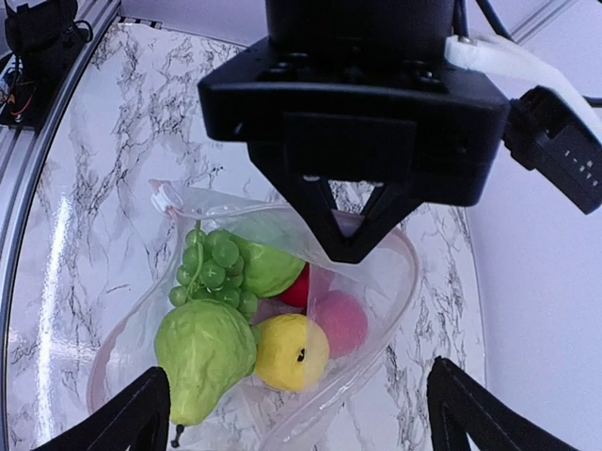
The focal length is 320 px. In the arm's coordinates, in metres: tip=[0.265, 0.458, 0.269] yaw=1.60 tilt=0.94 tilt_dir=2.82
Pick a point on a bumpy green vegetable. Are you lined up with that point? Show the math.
Bumpy green vegetable: pixel (205, 348)
Going straight down, the gripper lands at: (223, 370)
Error right in the picture ≈ -0.013 m
Error up in the picture ≈ 0.013 m
Picture right, in the arm's axes = (cos(yaw), sin(yaw)) = (cos(1.60), sin(1.60)) = (-0.029, 1.000)
Picture up, in the arm's axes = (-sin(yaw), cos(yaw)) = (-1.000, -0.029)
Move = error right * picture right + error up * picture up = -0.013 * (-0.029, 1.000) + 0.013 * (-1.000, -0.029) = (-0.013, -0.013) m
Target = tip + move = (0.265, 0.458) + (-0.013, -0.013) = (0.252, 0.445) m
Distance to move = sqrt((-0.013)^2 + (-0.013)^2) = 0.018 m
Lined up (within 0.02 m)? 0.018 < 0.02, so yes
